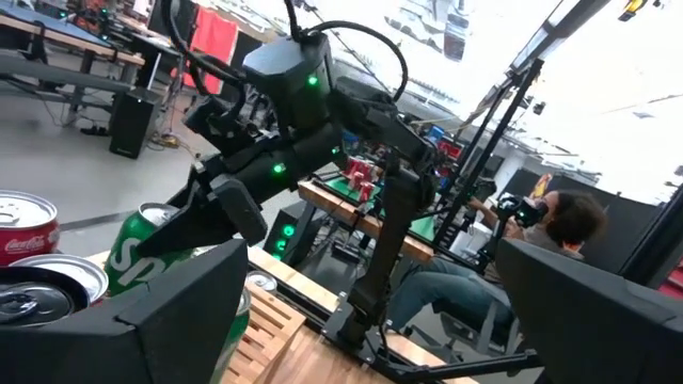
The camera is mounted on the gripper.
Input: With 12 o'clock as straight ahead, which is closer to the direction of the green can at pixel (131, 270) for a viewer at the camera looking where it looks: 3 o'clock or 9 o'clock?
Output: 9 o'clock.
Input: Once the photo is flipped top to bottom, which side of the frame holds the red can at pixel (29, 228), right or left?
Output: Left.
Input: Gripper yanks the red can at pixel (29, 228) sideways, camera view: which way does it go, left or right?
Output: Right.
Input: If you cut the photo in half but wanted to keep the green can at pixel (131, 270), which half would you throw away, right or left?
Output: Right.
